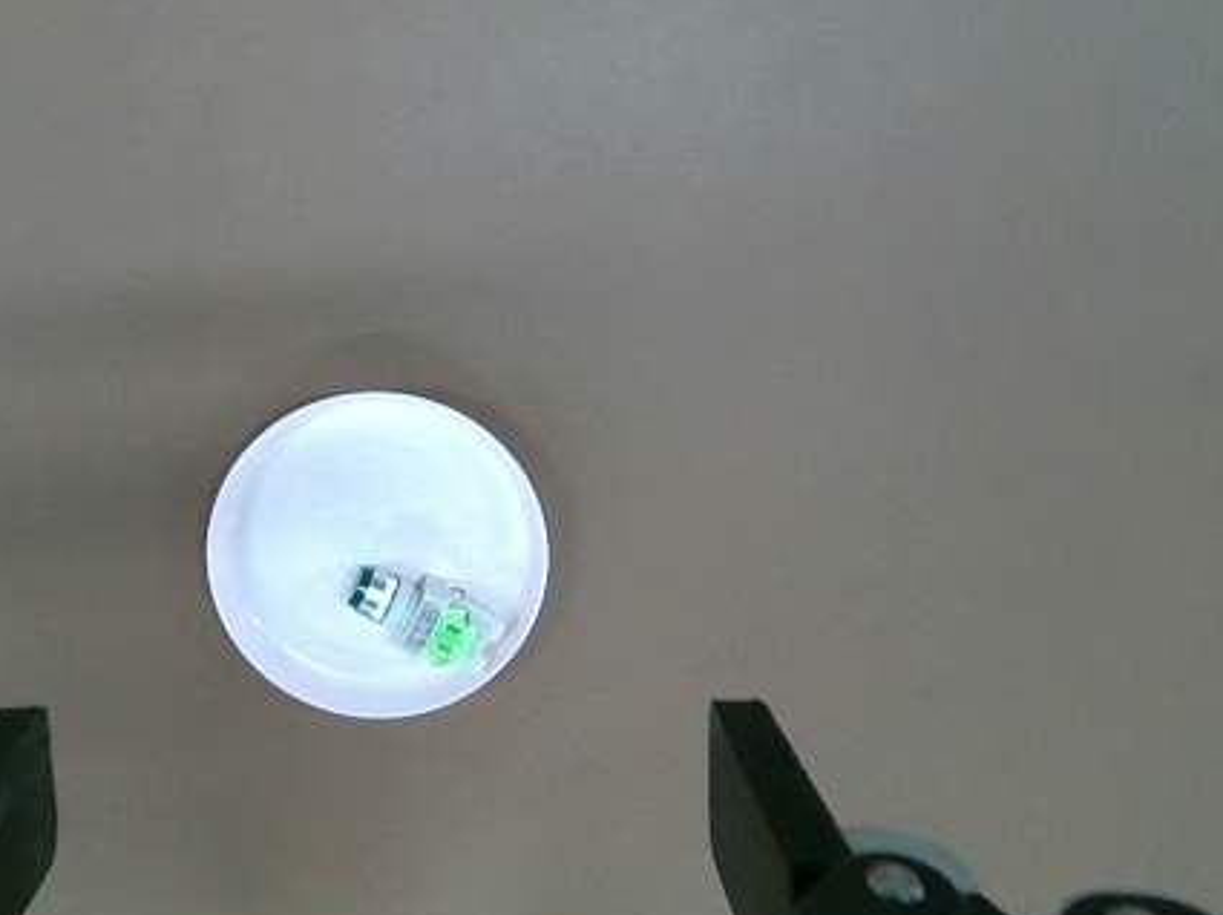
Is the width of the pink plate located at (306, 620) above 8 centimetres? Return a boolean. True
